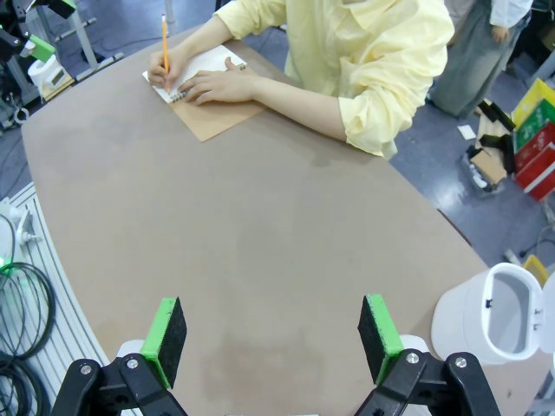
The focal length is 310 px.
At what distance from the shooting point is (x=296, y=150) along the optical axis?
573 mm

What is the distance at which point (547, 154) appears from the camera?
1451 millimetres

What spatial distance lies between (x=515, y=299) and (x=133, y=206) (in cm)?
65.0

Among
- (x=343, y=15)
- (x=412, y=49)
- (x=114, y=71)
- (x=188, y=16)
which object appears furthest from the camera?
(x=188, y=16)

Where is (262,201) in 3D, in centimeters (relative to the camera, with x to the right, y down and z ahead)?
(-2.5, -2.4, 52.1)

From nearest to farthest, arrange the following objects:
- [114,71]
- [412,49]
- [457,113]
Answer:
[412,49] < [114,71] < [457,113]

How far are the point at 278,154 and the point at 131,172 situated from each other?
0.274m

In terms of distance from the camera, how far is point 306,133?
1.951 feet

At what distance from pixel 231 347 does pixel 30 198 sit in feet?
2.168

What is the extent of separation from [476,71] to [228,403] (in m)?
2.136

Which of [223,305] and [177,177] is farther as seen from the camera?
[177,177]

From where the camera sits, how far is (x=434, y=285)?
475mm

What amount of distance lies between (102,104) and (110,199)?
266mm

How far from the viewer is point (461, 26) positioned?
140.1 cm

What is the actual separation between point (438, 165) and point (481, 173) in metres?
0.284

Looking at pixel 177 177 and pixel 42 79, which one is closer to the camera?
pixel 177 177

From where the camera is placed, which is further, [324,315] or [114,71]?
[114,71]

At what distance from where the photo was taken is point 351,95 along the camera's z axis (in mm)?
608

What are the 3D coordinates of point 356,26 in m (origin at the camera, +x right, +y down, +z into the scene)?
(0.163, -0.391, 0.554)

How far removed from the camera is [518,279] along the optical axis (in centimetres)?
35.9

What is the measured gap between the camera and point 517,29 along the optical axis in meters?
1.114

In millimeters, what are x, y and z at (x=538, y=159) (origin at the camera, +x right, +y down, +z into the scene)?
(1701, -371, 1518)

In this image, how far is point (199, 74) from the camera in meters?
0.601
